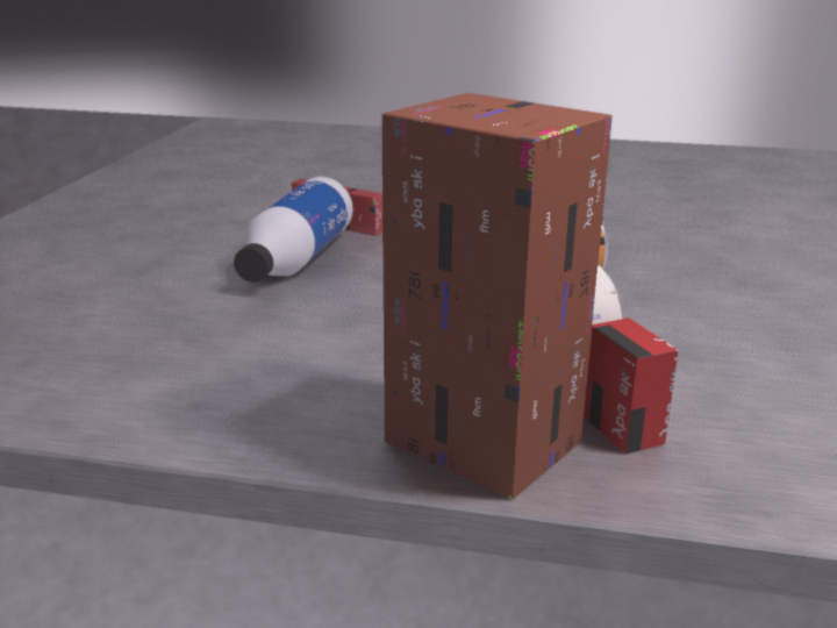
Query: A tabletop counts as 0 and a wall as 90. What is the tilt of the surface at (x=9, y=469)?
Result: 90 degrees
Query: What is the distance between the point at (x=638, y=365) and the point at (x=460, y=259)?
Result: 5 inches
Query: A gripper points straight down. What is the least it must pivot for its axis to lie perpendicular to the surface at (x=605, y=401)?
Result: 90 degrees
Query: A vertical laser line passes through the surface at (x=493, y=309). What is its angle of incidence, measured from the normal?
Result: 90 degrees
